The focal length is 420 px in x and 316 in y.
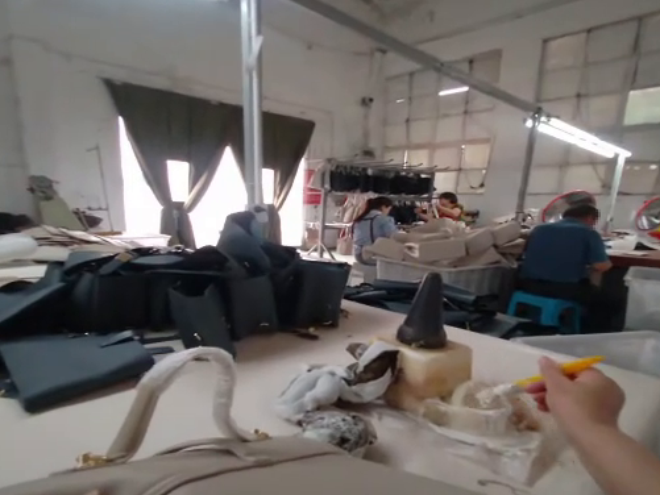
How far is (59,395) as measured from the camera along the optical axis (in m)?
0.558

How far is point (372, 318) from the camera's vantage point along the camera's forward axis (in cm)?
103.0

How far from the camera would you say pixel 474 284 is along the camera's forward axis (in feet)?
10.479

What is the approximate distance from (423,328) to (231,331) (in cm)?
41.9

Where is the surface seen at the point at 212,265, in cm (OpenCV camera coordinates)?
(-23.6, 4.8, 83.9)

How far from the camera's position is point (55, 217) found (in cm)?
462.1

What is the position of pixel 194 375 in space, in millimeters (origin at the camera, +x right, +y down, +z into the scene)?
(-168, 213, 511)

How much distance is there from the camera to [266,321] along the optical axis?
0.863 meters

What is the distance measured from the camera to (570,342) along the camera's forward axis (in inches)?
44.00

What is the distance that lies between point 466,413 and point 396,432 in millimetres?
90

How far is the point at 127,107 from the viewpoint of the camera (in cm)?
660.5

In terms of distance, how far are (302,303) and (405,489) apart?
667 millimetres

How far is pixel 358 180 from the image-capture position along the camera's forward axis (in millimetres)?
6904

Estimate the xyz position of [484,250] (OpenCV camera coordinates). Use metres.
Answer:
(1.163, 0.036, 3.154)

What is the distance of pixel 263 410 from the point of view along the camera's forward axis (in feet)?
1.850
